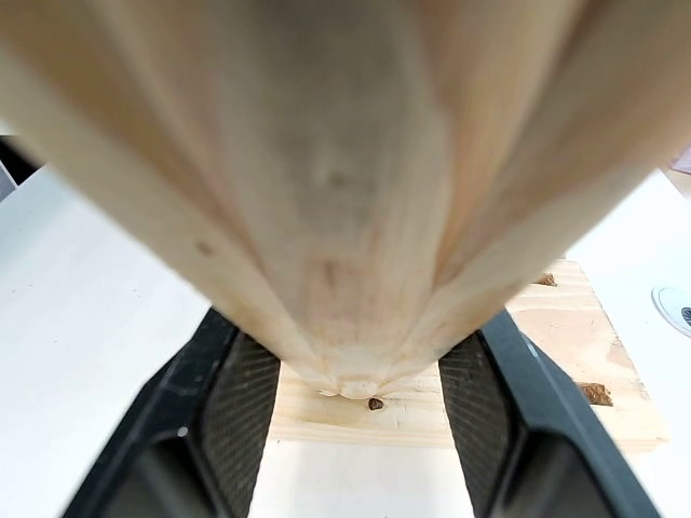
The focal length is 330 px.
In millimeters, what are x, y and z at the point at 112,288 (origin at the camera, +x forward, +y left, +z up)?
(216, 159, -14)

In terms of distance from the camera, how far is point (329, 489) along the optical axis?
160 mm

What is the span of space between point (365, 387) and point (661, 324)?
28.5 centimetres

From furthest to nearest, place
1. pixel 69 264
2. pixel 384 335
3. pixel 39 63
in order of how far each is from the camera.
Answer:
pixel 69 264
pixel 384 335
pixel 39 63

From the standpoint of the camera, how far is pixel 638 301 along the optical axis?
0.27 m

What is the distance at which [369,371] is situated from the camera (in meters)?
0.08

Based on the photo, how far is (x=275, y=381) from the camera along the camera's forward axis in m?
0.08

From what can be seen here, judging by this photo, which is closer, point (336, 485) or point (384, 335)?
point (384, 335)

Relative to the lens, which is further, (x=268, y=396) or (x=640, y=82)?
(x=268, y=396)

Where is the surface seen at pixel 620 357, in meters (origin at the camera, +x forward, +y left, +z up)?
(0.190, -0.154, -0.052)

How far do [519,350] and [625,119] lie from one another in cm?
4.1

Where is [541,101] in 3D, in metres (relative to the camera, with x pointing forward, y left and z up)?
(0.036, -0.021, 0.018)

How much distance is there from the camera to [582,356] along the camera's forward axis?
18.7 centimetres

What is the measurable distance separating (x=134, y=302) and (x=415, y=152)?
0.756 ft

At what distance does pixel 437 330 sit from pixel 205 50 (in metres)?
0.06

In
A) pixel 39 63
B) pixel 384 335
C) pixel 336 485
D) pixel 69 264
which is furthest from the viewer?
pixel 69 264

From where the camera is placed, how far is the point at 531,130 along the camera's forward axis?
38 millimetres

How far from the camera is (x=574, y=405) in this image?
57mm

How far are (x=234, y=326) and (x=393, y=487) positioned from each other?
145mm

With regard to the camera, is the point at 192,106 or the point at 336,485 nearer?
the point at 192,106

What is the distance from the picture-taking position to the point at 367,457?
6.68 inches

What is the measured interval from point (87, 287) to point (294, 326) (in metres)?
0.22

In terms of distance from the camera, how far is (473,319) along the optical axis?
0.06 m
